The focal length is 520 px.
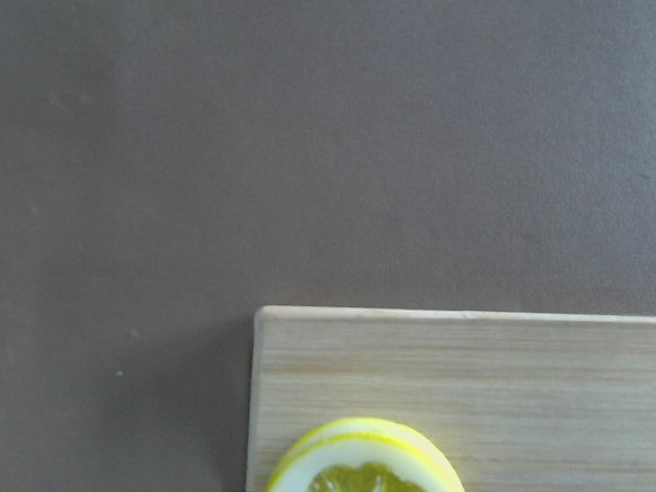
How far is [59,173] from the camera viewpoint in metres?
0.186

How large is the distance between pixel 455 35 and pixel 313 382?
133mm

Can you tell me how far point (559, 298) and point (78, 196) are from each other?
0.566 ft

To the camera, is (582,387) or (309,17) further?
(309,17)

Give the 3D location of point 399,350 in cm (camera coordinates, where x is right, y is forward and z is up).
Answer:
(2.2, 16.3, -3.2)

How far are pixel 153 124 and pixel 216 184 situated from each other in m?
0.033

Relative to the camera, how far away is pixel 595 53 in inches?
7.45

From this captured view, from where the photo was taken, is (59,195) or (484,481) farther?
(59,195)

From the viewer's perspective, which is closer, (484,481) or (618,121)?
(484,481)

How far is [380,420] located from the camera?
0.158 metres

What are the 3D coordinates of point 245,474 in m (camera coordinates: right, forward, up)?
(-0.028, 0.174, -0.076)

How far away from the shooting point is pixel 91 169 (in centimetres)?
18.7

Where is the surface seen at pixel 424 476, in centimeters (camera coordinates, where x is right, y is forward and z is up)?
(2.6, 14.4, -6.3)

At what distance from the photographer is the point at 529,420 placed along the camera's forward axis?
0.160 meters

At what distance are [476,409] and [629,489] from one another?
51 millimetres

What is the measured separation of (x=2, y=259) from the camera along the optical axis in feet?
0.601

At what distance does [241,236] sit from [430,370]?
3.06 inches

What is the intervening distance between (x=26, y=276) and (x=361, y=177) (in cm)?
12.4

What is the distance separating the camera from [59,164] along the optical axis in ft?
0.613

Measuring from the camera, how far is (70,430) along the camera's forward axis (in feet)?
0.579

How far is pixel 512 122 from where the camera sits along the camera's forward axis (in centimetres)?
18.7
